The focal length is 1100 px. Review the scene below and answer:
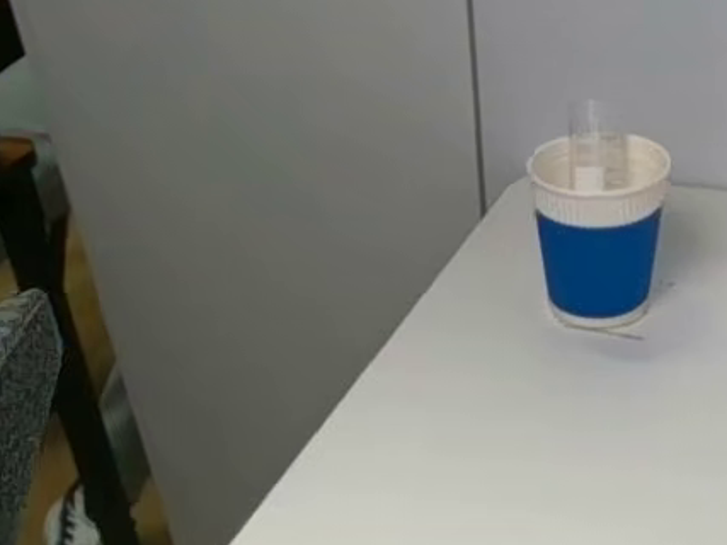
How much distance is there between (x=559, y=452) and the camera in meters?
0.545

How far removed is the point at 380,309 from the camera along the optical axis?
98.0 centimetres

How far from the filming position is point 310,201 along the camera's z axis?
37.34 inches

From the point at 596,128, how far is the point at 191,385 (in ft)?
1.852

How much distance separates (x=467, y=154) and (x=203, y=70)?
23.3 centimetres

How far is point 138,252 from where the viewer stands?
1.081 metres

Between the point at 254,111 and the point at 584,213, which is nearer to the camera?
the point at 584,213

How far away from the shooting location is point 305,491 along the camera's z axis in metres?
0.544

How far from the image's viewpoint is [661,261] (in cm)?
69.8

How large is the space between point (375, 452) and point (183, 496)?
780 millimetres

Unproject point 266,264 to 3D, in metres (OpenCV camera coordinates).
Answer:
(-0.087, -0.006, 1.014)

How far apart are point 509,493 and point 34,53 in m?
0.661

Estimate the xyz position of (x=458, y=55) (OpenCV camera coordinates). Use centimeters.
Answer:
(7.0, -15.6, 80.8)

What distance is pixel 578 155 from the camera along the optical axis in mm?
637

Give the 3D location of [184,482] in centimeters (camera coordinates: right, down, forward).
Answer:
(-20.6, 24.5, 127.1)

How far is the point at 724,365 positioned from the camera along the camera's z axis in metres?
0.590

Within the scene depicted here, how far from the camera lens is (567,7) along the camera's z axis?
29.55 inches

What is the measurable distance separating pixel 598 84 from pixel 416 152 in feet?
0.539

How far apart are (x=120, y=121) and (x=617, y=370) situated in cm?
56.1
